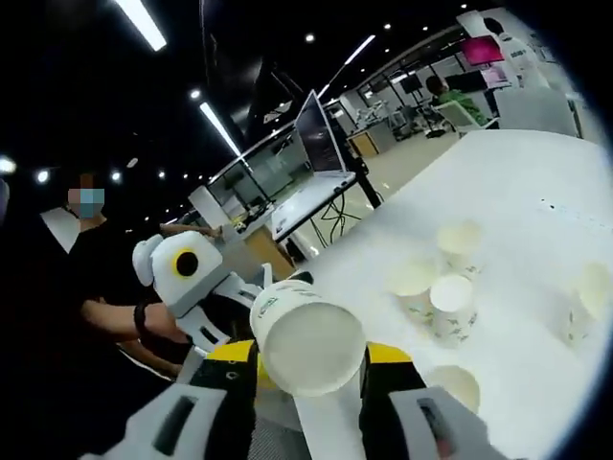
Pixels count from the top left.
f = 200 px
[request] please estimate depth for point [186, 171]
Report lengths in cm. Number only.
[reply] 410.3
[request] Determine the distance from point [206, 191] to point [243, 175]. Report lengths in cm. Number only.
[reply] 111.6
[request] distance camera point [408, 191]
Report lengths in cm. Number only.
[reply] 57.5
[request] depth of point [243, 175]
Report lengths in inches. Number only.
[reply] 199.4
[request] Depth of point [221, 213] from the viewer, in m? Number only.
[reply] 5.066
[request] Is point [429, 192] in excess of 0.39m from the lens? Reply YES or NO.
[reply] YES.
